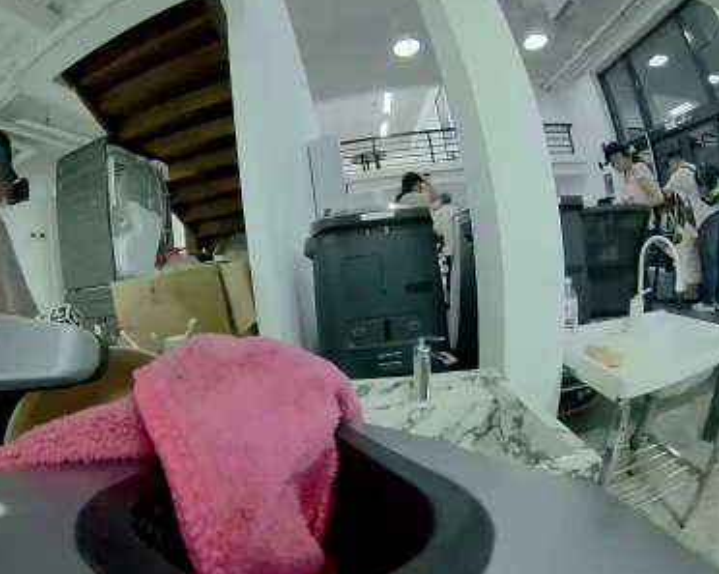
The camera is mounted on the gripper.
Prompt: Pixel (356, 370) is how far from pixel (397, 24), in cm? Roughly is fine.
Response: 535 centimetres

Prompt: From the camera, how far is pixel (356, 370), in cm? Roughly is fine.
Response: 122 centimetres

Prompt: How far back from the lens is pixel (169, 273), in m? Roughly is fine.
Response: 0.90 metres

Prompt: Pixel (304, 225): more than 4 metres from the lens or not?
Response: no

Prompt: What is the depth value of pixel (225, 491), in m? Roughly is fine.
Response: 0.06 metres

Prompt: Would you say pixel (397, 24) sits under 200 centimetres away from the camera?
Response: no

